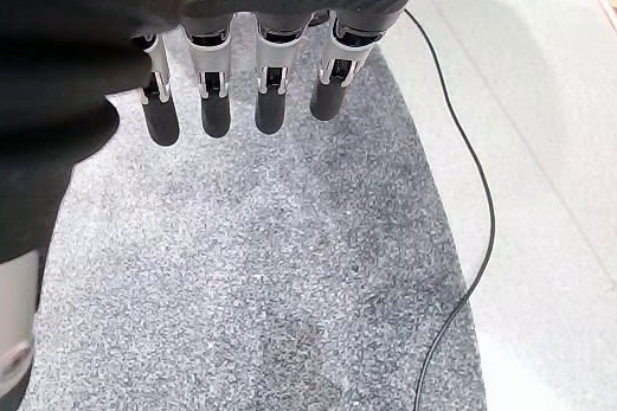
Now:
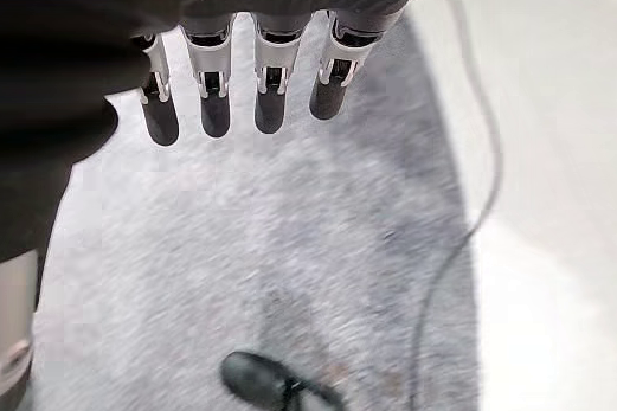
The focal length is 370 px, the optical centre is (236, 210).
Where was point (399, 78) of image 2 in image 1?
[376, 120]
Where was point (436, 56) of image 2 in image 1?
[415, 97]
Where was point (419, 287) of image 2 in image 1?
[410, 365]
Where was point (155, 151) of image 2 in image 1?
[104, 199]
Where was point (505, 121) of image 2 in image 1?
[495, 166]
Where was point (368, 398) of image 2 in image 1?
out of view
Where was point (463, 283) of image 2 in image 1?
[463, 360]
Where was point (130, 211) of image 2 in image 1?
[69, 268]
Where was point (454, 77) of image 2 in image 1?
[436, 119]
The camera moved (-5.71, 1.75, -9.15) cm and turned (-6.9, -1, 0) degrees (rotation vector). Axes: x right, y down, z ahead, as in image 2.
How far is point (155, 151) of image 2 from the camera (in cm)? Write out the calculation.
In image 1: (104, 199)
Lens distortion: small
Corrected for the turn = (104, 199) rotated by (6.9, 1, 0) degrees = (110, 154)
Parallax in x = 110 - 155 = -45 px
Pixels from centre = 110 - 236 = -126 px
Depth = (focal length * move right - pixels from centre * move ahead) / parallax = (370 * (-5.71) - (-126) * (-9.15)) / (-45) = (-2112.7 - 1152.9) / (-45) = -3265.6 / (-45) = 72.6 cm
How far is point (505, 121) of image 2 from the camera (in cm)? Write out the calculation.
In image 1: (495, 166)
Lens distortion: small
Corrected for the turn = (495, 166) rotated by (6.9, 1, 0) degrees = (511, 119)
Parallax in x = 511 - 505 = 6 px, too small to triangulate
Estimated depth ≈ 68.4 cm
